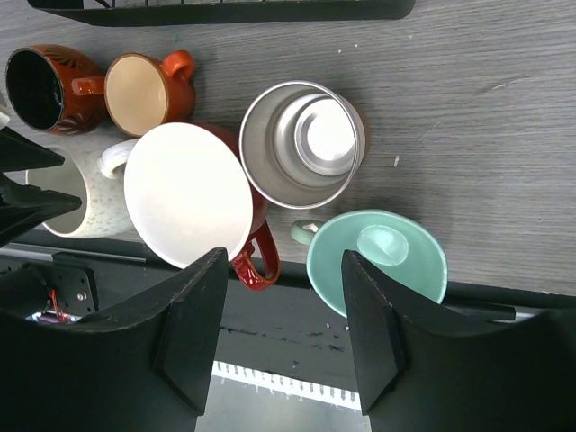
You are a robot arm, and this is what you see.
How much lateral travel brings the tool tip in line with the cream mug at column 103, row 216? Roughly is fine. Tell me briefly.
Close to 15 centimetres left.
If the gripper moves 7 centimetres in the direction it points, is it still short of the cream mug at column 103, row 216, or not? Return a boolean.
true
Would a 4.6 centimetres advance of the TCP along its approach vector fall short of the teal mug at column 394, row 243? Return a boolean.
true
